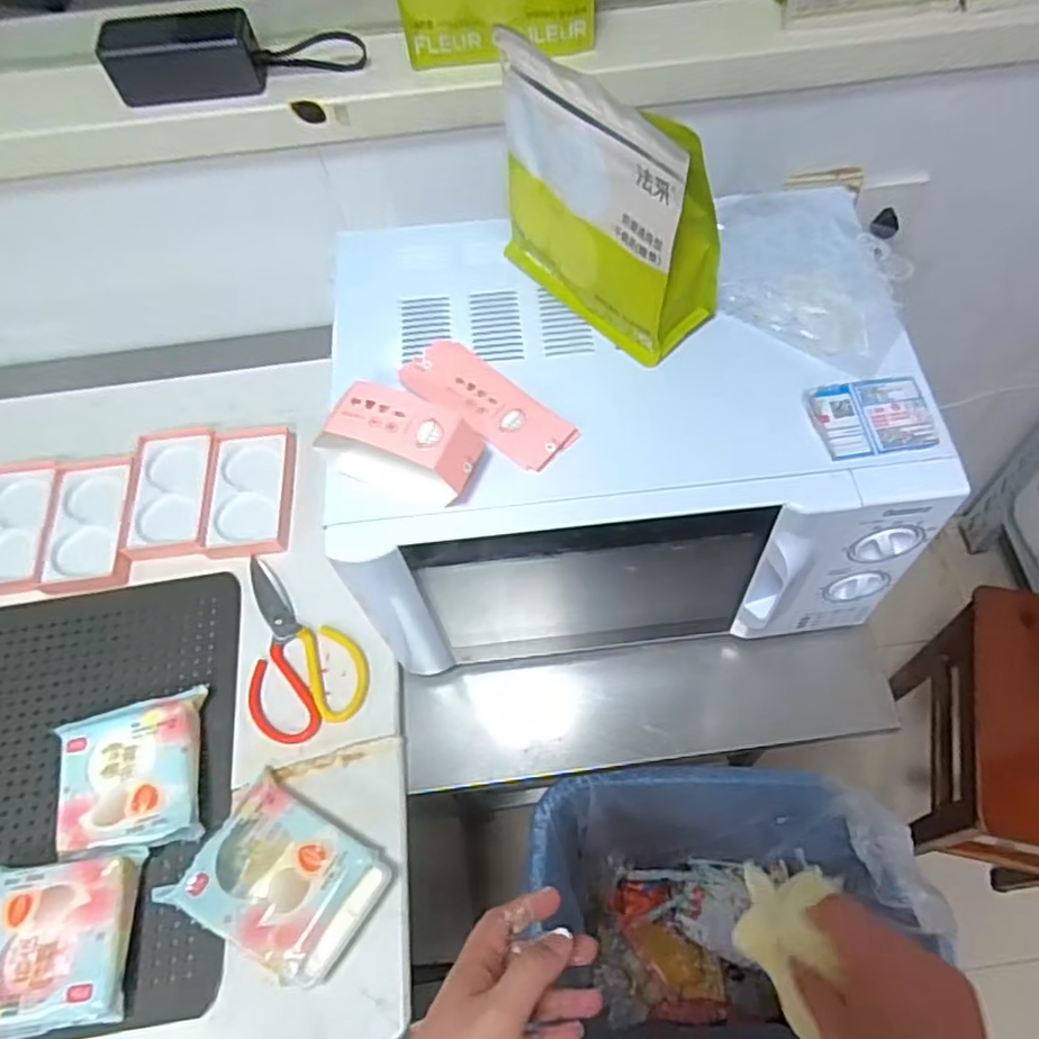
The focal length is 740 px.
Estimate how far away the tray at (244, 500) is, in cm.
79.2
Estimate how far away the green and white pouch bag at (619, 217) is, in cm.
52.4
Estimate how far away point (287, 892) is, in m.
0.588
